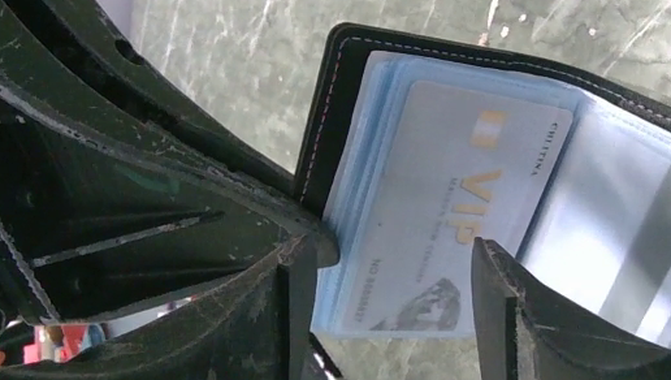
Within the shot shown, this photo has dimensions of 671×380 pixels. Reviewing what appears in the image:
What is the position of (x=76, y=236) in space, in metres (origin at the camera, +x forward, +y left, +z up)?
(0.161, 0.068, -0.012)

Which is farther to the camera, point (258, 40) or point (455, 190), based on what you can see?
point (258, 40)

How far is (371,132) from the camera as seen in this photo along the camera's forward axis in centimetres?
15.1

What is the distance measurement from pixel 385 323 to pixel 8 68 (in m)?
0.123

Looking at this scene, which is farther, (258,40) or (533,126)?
(258,40)

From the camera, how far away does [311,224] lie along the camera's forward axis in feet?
0.537

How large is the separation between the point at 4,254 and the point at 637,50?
17.8cm

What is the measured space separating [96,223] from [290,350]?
0.238ft

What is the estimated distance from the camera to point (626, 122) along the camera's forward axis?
14.9cm

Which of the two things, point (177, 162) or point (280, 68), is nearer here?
point (177, 162)

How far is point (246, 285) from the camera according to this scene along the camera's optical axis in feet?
0.366

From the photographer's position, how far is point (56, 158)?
0.153m

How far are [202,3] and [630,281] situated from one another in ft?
1.270

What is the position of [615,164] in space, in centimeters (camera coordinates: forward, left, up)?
(15.4, -8.1, 0.7)

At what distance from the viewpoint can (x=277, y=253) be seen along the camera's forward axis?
13.5 cm

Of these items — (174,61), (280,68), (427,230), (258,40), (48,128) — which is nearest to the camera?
(48,128)

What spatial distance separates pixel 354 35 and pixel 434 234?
6.6cm

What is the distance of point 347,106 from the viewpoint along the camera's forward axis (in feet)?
0.488

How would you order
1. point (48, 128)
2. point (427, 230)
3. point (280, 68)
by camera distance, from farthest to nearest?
point (280, 68), point (427, 230), point (48, 128)

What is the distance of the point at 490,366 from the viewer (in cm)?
10.9

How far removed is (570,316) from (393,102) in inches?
3.08

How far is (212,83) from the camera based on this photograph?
0.440 meters

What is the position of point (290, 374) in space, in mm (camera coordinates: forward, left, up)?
(121, 9, -38)
